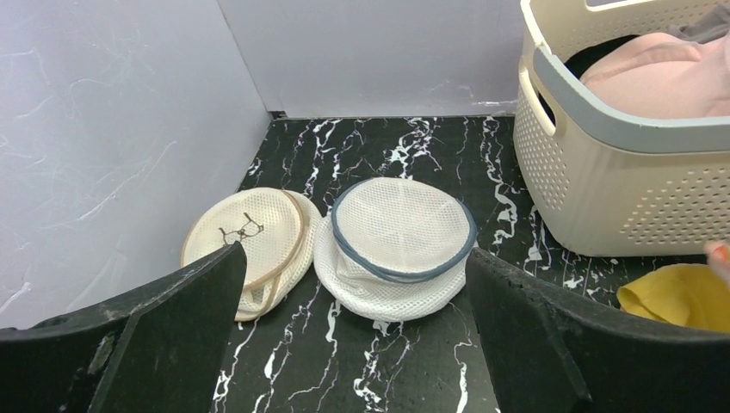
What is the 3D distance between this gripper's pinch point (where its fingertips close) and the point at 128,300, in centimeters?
8.1

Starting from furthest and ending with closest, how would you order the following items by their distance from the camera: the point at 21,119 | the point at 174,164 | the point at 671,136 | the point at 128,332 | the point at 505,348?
the point at 174,164
the point at 21,119
the point at 671,136
the point at 505,348
the point at 128,332

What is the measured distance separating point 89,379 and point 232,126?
60.0 cm

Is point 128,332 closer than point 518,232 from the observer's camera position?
Yes

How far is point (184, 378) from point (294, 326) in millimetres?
331

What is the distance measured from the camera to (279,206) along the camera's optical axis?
496 mm

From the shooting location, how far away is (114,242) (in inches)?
16.50

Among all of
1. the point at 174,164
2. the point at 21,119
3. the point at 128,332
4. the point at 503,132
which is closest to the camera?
the point at 128,332

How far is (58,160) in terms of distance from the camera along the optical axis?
1.172 ft

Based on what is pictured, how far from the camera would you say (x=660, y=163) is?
0.28 m

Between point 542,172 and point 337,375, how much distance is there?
1.008ft

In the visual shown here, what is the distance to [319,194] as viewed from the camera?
1.779 ft

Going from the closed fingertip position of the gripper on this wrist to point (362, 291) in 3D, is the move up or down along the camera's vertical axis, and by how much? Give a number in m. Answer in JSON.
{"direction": "down", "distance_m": 0.064}

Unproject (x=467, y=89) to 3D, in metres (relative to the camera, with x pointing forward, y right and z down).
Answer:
(0.591, 0.174, -0.191)

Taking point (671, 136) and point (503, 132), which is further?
point (503, 132)

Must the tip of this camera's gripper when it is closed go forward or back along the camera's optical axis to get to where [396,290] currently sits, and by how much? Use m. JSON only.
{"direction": "forward", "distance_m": 0.225}

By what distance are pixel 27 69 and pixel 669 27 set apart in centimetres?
65.8

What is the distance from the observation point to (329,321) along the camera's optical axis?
0.41 metres

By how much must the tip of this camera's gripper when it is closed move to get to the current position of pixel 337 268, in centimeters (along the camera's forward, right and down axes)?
(25.0, -2.1, 4.3)

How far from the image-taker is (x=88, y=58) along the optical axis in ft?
1.24

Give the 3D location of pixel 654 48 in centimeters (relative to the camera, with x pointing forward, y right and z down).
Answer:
(34.0, 27.5, -15.0)

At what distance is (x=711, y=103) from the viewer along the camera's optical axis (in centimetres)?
31.0

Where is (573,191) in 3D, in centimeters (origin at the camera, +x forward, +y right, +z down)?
(34.9, 20.4, -1.8)

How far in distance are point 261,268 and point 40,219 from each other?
21.5 cm

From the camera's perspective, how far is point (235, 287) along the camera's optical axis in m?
0.14

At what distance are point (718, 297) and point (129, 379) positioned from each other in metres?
0.41

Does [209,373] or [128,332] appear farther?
[209,373]
